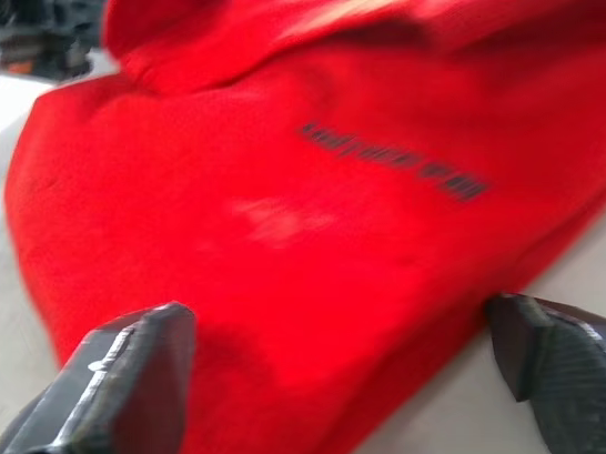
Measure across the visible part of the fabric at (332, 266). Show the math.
Actual size ≈ 15.3 cm
Opposite edges: (21, 266), (545, 266)
Size in pixels = 545 − 21 = 524 px
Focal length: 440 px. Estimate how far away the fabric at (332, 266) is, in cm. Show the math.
Depth = focal length × actual size ÷ size in pixels = 440 × 15.3 ÷ 524 = 12.8 cm
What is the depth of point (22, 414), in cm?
6.0
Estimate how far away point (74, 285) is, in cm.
12.6
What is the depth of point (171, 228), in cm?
13.2
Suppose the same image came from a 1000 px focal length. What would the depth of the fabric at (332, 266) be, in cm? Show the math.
Depth = focal length × actual size ÷ size in pixels = 1000 × 15.3 ÷ 524 = 29.2 cm
